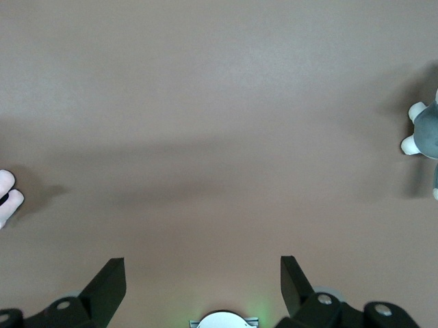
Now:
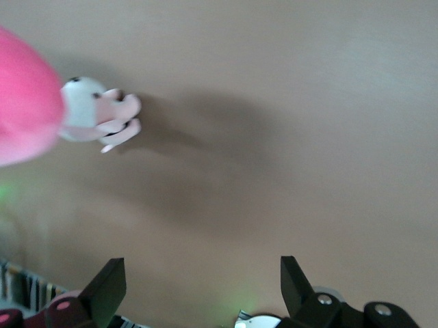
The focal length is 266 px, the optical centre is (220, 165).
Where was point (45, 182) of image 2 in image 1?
out of view
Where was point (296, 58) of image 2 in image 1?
[118, 89]
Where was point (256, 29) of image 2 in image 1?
[78, 79]
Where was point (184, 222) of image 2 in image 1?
[100, 263]
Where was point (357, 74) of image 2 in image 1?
[168, 84]
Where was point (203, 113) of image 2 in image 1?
[69, 162]
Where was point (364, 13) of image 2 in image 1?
[149, 39]
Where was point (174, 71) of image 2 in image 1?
[29, 136]
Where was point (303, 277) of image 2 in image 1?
on the gripper
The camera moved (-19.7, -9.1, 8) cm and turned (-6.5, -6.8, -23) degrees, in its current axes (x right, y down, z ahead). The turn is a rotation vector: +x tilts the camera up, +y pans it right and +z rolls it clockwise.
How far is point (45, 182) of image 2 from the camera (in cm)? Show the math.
Match in image 1: out of view, so can't triangulate
Depth by eye ≈ 73.4 cm
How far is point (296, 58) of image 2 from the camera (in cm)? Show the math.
Match in image 1: (118, 89)
Lens distortion: small
Corrected for the turn = (118, 89) rotated by (6.5, 6.8, 23) degrees = (192, 30)
Shift in x = 192 - 296 = -104 px
Pixels from centre = 192 - 220 = -28 px
Depth = (focal length × move right - pixels from centre × move ahead) / shift = (266 × (-19.7) - (-28) × 8) / (-104) = (-5240.2 - (-224)) / (-104) = -5016.2 / (-104) = 48.2 cm
